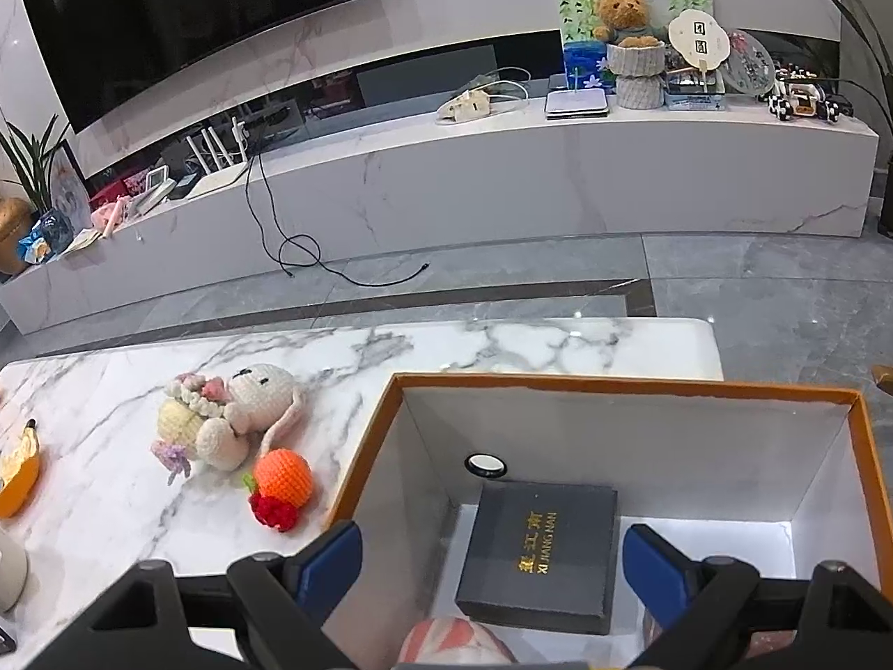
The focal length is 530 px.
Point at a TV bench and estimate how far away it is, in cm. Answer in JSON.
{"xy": [434, 168], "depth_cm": 114.4}
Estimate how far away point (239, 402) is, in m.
0.354
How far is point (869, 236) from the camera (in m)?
1.080
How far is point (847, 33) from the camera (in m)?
0.857
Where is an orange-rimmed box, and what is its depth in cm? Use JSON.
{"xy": [615, 387], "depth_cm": 21.7}
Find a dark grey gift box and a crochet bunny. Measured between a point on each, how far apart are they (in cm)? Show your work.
Dark grey gift box: pixel (541, 551), depth ≈ 25.5 cm
Crochet bunny: pixel (237, 412), depth ≈ 34.8 cm
Gap across the image ≈ 22.1 cm
Depth gap = 34.8 - 25.5 = 9.3 cm
Total distance = sqrt(gap across the image^2 + depth gap^2) = sqrt(22.1^2 + 9.3^2) = 24.0 cm
